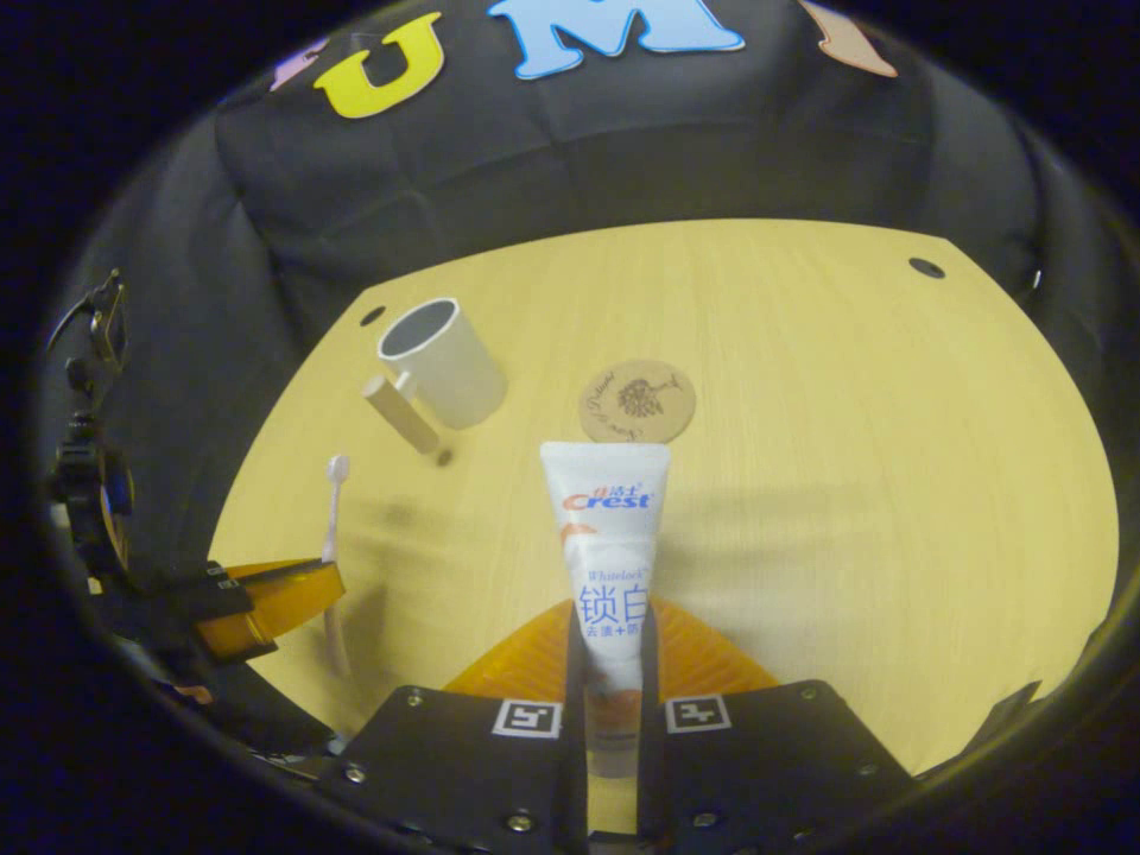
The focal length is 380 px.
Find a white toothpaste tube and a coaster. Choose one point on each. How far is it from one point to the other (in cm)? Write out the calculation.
White toothpaste tube: at (603, 476), depth ≈ 11.2 cm
Coaster: at (640, 396), depth ≈ 30.7 cm
Difference across the image ≈ 5.8 cm
Depth difference = 30.7 − 11.2 = 19.5 cm
Straight-line distance = √(difference across the image² + depth difference²) = √(5.8² + 19.5²) = 20.3 cm
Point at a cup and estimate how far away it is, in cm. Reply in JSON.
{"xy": [435, 354], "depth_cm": 25.5}
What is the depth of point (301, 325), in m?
0.803
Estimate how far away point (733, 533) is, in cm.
22.6
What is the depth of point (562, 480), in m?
0.112
